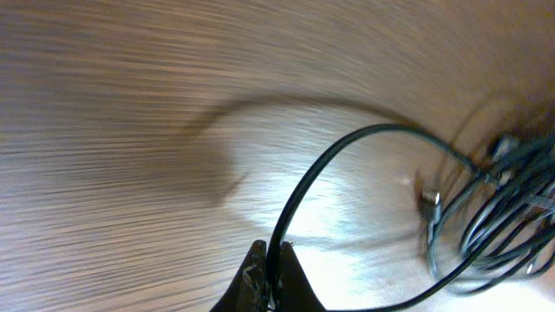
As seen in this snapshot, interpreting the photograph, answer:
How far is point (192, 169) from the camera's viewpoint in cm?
9.6

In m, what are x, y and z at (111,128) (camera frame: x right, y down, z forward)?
(-0.048, -0.008, 0.081)

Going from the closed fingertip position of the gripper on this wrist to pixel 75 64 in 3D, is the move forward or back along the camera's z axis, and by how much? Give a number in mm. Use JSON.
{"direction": "back", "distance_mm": 24}

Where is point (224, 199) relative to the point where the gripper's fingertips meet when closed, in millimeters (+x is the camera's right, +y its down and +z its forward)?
(-19, -17, 11)

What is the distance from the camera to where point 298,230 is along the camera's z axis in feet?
0.419

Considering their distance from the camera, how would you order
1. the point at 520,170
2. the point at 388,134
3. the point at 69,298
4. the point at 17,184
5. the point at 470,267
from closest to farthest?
the point at 17,184
the point at 69,298
the point at 388,134
the point at 520,170
the point at 470,267

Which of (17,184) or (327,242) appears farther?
(327,242)

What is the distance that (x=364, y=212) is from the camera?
0.462 feet

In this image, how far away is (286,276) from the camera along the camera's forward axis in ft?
0.225

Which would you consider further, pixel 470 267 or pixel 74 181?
pixel 470 267

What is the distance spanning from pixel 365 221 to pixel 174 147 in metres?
0.101

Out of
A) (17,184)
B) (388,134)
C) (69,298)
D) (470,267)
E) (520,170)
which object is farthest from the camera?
(470,267)

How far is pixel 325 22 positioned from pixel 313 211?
77mm

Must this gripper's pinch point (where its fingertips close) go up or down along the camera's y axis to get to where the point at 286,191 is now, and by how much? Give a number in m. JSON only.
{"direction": "up", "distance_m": 0.020}

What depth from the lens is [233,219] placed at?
0.111 meters

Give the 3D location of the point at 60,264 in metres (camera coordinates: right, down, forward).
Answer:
(-0.072, 0.036, 0.092)

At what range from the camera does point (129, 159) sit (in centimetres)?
8.6

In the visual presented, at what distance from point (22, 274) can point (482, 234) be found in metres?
0.245

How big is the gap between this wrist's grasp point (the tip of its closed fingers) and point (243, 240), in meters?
0.026

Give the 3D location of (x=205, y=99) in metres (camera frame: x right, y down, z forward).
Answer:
(-0.023, -0.018, 0.088)

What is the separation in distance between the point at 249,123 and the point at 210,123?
13 mm

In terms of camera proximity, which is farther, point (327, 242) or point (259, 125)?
point (327, 242)

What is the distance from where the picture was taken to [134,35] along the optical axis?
7.4 cm

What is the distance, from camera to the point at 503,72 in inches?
5.39

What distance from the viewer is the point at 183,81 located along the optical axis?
83 millimetres

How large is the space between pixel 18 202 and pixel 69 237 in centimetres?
1.8
